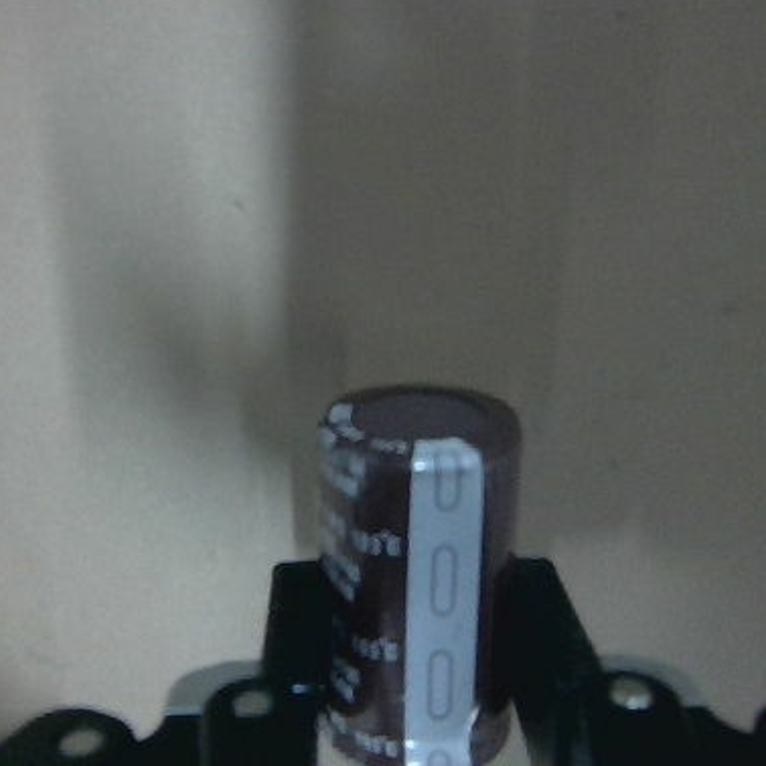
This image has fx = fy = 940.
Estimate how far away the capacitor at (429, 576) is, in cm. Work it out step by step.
True span ≈ 2.6 cm
Edges: (327, 576), (499, 576)
Span in the image = 499 - 327 = 172 px
Distance from the camera = focal length · true span / span in the image = 940 · 2.6 / 172 = 14.2 cm
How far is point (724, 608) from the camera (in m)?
0.17
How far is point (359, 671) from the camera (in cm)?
13.9
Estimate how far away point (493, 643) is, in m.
0.14
